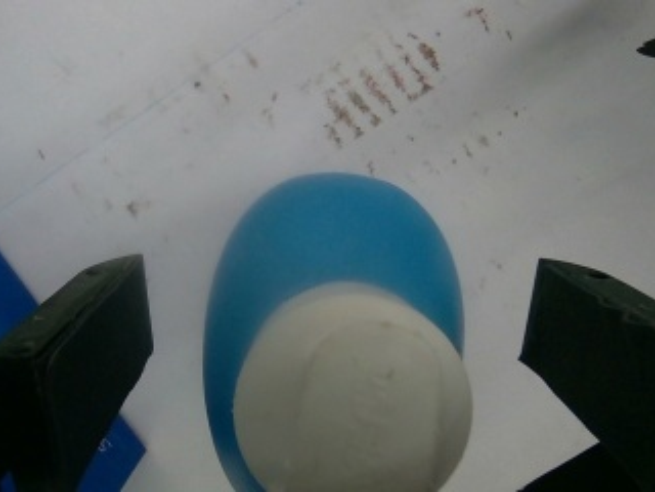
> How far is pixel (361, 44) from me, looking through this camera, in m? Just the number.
0.239
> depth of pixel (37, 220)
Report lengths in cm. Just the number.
23.3
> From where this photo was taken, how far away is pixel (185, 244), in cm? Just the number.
24.0
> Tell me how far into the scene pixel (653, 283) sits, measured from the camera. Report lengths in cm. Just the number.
26.3
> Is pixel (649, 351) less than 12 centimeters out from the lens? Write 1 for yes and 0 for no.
1
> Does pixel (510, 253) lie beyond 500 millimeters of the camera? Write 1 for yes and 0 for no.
0
